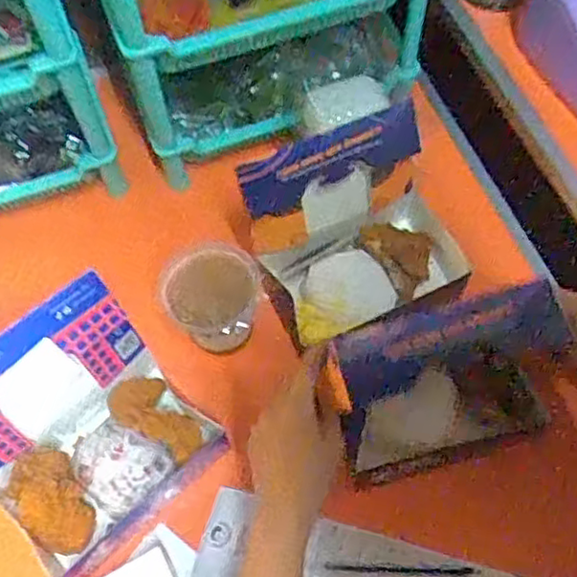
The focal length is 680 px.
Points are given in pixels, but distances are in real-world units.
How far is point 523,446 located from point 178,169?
18.55 inches

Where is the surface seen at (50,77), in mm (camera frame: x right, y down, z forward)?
(-209, -184, 604)

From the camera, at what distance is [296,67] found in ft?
2.370

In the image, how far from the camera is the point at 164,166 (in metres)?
0.770

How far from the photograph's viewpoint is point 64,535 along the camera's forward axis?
0.556 meters

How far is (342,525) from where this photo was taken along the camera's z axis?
585 millimetres

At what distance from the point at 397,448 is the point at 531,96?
0.425 meters

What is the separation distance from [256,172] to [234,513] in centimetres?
30.4

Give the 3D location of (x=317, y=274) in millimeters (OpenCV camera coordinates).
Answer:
(28, -14, 663)

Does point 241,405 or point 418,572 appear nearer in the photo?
point 418,572

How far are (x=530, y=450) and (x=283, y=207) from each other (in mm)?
321

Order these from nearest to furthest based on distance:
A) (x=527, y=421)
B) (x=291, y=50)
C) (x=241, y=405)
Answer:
(x=527, y=421), (x=241, y=405), (x=291, y=50)

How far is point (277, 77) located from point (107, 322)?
0.342 m

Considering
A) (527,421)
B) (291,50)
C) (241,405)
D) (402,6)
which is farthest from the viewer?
(402,6)

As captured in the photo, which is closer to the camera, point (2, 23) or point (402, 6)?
point (2, 23)

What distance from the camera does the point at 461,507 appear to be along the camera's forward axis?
583mm

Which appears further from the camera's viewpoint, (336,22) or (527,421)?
(336,22)

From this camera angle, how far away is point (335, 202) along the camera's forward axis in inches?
26.83

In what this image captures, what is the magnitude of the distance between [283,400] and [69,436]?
8.12 inches

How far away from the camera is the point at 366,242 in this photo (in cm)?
67.8

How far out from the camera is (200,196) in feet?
2.691

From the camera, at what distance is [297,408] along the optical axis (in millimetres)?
602

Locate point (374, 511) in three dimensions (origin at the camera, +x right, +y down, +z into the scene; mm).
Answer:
(76, 196, 590)
